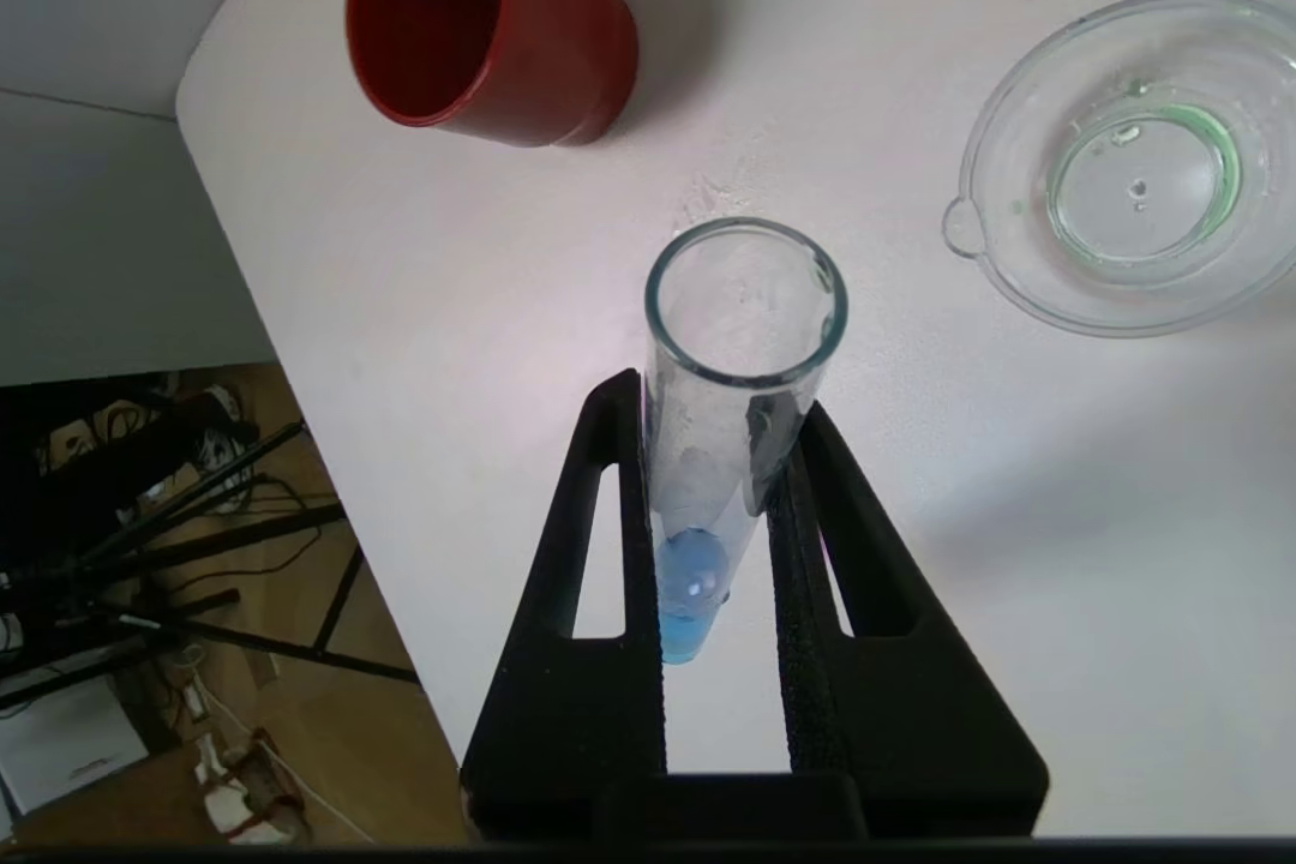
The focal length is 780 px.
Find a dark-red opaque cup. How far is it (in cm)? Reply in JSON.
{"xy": [504, 70], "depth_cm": 26.1}
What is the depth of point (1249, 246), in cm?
22.7
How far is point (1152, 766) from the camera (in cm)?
25.7
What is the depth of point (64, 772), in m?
2.065
